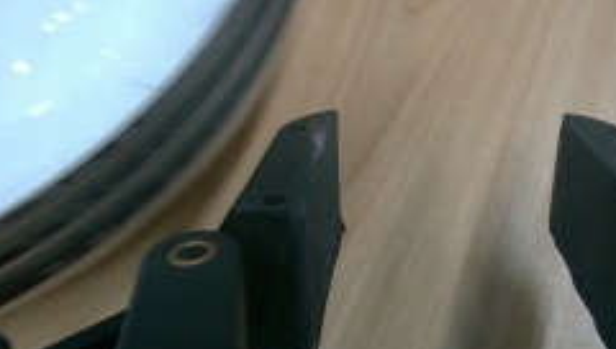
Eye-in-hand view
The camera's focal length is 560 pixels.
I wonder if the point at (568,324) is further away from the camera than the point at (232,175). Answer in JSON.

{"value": false}

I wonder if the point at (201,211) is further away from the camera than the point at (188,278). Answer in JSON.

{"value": true}

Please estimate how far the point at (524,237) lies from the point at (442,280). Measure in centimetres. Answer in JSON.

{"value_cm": 2.1}

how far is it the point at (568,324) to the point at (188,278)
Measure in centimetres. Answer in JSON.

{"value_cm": 8.1}

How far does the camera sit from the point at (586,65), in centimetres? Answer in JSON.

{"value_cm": 13.3}

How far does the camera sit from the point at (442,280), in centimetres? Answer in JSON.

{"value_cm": 11.8}

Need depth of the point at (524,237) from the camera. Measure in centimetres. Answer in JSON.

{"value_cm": 11.8}

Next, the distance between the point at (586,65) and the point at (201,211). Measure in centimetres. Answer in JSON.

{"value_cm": 10.1}

